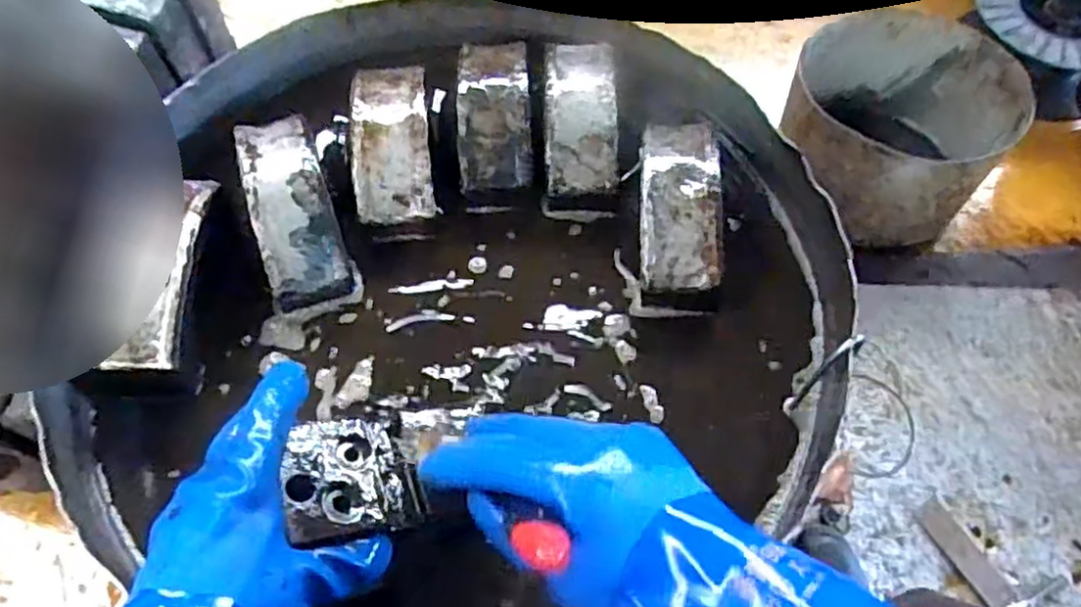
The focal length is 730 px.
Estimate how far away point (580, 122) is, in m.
0.595
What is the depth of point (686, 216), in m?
0.549
